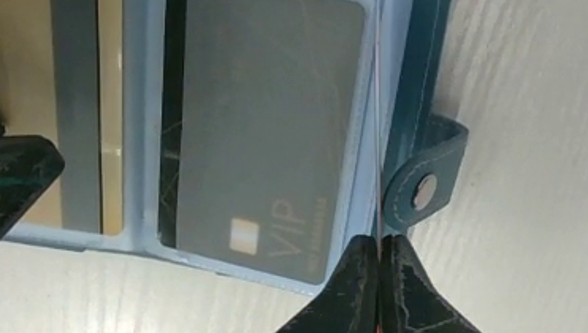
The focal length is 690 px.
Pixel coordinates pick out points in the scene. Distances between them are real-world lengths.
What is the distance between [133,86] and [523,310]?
14.4 centimetres

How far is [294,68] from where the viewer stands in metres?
0.19

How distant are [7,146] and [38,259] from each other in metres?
0.07

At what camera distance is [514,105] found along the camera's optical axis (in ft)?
0.65

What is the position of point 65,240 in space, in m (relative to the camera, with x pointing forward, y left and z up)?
(0.229, 0.071, -0.024)

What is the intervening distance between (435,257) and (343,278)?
114mm

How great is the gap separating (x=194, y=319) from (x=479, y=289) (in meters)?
0.10

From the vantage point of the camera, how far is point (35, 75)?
0.20 meters

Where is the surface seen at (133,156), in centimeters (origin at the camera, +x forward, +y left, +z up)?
(20.7, 4.5, 0.3)

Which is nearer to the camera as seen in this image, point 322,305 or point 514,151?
point 322,305

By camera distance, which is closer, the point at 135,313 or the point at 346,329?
the point at 346,329

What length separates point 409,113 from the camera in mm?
194

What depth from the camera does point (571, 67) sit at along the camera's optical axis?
19.1 cm

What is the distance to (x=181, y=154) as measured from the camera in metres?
0.20

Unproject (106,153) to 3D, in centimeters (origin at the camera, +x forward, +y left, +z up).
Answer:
(20.6, 5.3, 0.4)

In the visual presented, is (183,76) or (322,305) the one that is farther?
(183,76)

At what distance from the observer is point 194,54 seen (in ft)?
0.63

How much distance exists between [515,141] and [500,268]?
0.04 m

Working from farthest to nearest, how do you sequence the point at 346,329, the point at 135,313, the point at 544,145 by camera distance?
the point at 135,313 → the point at 544,145 → the point at 346,329

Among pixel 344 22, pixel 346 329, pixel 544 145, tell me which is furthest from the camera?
pixel 544 145

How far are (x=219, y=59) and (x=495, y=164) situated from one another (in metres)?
0.09

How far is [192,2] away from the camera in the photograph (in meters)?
0.19

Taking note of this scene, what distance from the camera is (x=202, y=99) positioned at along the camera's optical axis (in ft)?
0.64
